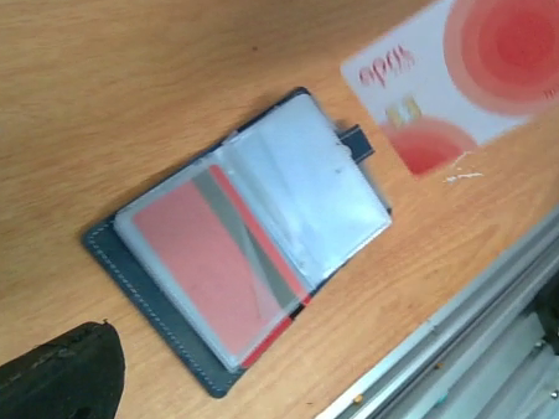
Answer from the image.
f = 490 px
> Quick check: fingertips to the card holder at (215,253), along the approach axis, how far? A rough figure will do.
13 cm
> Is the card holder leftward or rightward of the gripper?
left
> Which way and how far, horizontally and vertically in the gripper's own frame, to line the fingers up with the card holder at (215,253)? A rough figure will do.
7 cm left and 7 cm down
